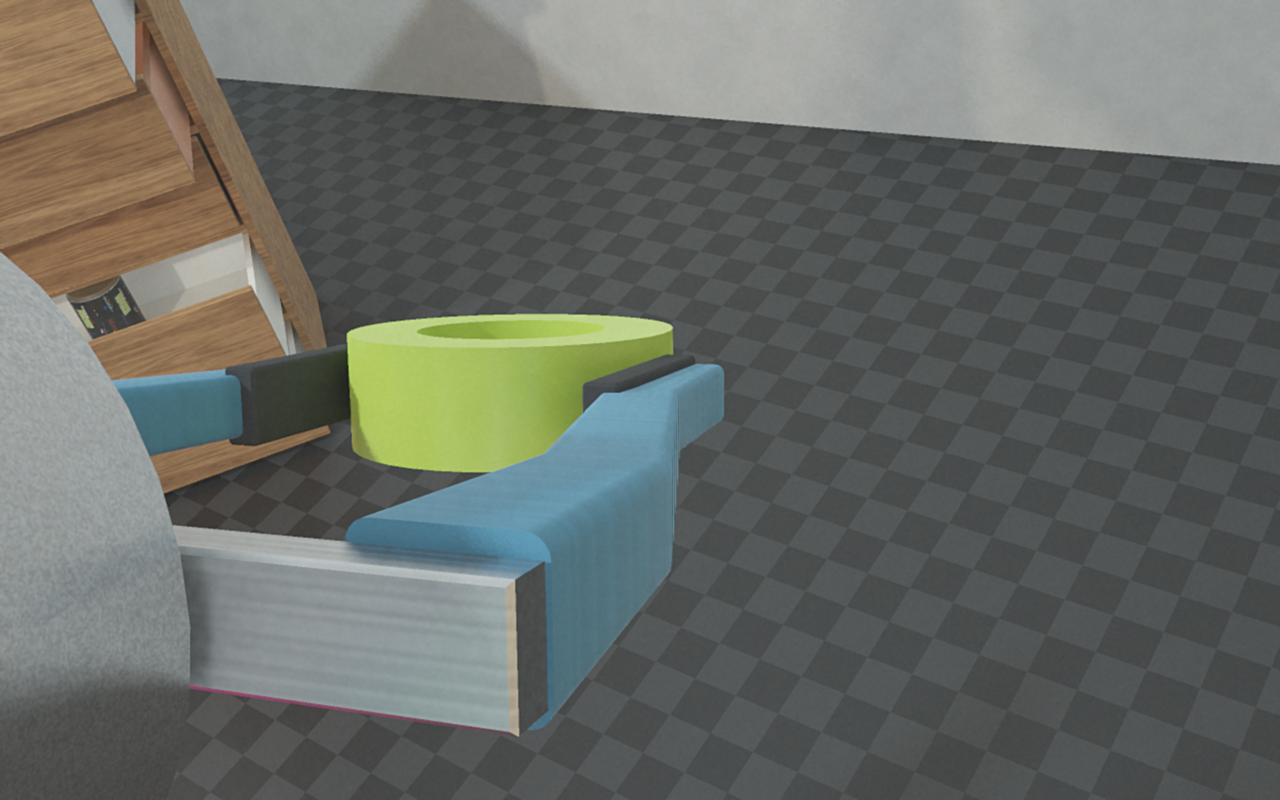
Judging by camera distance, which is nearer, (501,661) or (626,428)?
(501,661)

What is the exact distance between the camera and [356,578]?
9.6 cm

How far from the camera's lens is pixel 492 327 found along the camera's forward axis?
0.240 metres

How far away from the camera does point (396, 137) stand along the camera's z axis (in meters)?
2.471

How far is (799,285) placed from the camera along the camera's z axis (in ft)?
6.193

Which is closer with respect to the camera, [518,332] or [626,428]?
[626,428]

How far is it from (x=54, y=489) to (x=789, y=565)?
144.7cm

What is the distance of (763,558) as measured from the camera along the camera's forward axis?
1.525 meters

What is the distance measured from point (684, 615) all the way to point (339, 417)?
4.226ft

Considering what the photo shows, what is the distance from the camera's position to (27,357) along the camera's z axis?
0.308 ft

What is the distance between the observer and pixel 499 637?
9.2 centimetres

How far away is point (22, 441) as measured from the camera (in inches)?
3.52

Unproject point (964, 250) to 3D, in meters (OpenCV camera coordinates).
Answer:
(0.457, -0.211, 1.868)

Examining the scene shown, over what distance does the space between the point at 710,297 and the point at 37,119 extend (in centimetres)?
91.9

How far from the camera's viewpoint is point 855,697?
1.362 metres

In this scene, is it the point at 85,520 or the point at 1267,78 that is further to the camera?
the point at 1267,78

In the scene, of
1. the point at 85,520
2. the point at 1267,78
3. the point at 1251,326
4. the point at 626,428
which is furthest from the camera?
the point at 1267,78

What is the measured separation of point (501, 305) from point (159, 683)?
192.0 centimetres

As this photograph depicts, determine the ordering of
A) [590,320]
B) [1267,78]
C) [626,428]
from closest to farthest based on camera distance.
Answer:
[626,428] → [590,320] → [1267,78]

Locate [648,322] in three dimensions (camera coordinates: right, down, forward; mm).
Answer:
(2, -14, 234)

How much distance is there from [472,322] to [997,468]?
1392mm

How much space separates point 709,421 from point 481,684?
11.4 centimetres

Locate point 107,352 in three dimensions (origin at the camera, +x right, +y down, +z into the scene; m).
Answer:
(-0.650, -0.058, 1.618)
